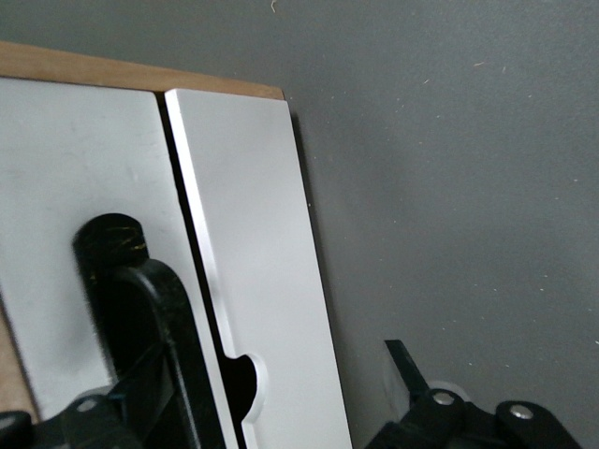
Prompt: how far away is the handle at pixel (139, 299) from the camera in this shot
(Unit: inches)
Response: About 5.5 inches

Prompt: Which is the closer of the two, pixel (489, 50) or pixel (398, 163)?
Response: Pixel (489, 50)

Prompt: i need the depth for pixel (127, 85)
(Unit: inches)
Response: About 6.2 inches

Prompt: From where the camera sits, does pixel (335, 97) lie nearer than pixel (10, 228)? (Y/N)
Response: N

